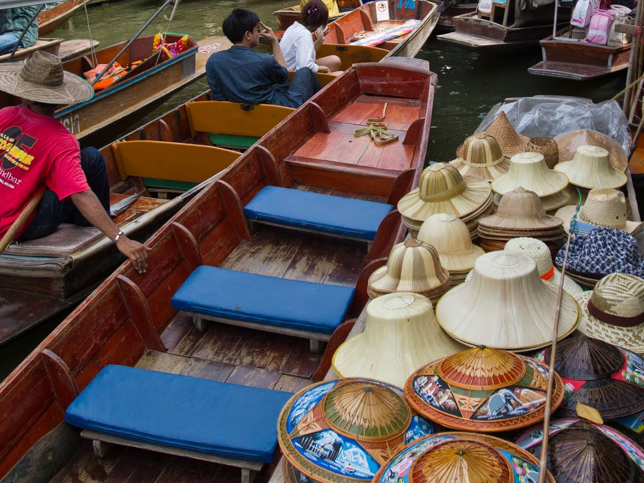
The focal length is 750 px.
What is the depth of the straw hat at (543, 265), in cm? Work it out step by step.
Opposite edges: (514, 237), (583, 291)
Physical size ≈ 37.8 cm
Apparent size = √((583 - 514)² + (291 - 237)²) = 88 px
Depth = focal length · physical size / apparent size = 750 · 37.8 / 88 = 322.2 cm
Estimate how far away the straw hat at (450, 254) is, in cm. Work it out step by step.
Opposite edges: (424, 221), (466, 276)
Physical size ≈ 31.4 cm
Apparent size = √((466 - 424)² + (276 - 221)²) = 69 px
Depth = focal length · physical size / apparent size = 750 · 31.4 / 69 = 341.3 cm
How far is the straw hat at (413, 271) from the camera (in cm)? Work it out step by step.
Opposite edges: (368, 280), (450, 280)
Physical size ≈ 33.9 cm
Apparent size = 450 - 368 = 82 px
Depth = focal length · physical size / apparent size = 750 · 33.9 / 82 = 310.1 cm
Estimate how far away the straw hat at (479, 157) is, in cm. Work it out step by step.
Opposite edges: (468, 137), (505, 172)
Physical size ≈ 30.7 cm
Apparent size = √((505 - 468)² + (172 - 137)²) = 51 px
Depth = focal length · physical size / apparent size = 750 · 30.7 / 51 = 451.5 cm
